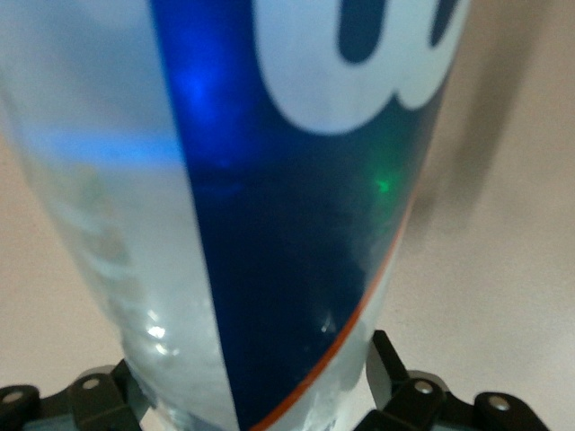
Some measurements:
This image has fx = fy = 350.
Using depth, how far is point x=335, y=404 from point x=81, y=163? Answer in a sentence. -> The 3D distance between point x=335, y=404 and point x=81, y=163 comes to 14.3 cm.
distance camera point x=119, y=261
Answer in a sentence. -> The camera sees point x=119, y=261 at a depth of 13.7 cm.
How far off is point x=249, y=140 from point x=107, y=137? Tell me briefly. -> Straight-line distance, point x=107, y=137 to point x=249, y=140: 4.6 cm.
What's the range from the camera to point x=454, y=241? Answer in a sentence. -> Point x=454, y=241 sits 14.6 cm from the camera.
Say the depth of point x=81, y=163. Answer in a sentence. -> The scene depth at point x=81, y=163 is 11.7 cm.
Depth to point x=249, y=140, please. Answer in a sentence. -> The range from the camera to point x=249, y=140 is 10.6 cm.
